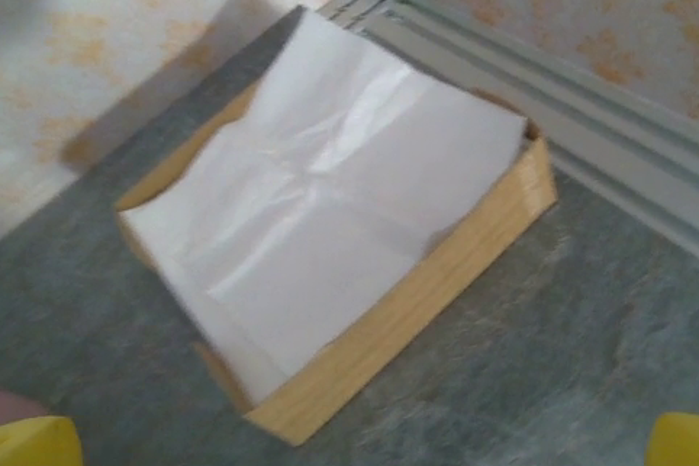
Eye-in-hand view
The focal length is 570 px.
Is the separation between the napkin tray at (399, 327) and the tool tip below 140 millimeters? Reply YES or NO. NO
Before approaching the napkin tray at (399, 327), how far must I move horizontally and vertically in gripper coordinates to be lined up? 21 millimeters right and 106 millimeters down
